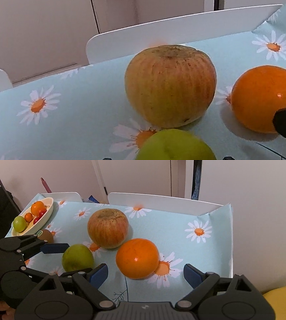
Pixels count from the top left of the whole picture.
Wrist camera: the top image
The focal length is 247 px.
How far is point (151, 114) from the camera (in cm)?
18.2
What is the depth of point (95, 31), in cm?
113.5
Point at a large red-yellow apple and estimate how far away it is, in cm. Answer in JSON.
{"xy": [170, 85], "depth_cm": 16.7}
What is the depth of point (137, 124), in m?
0.215
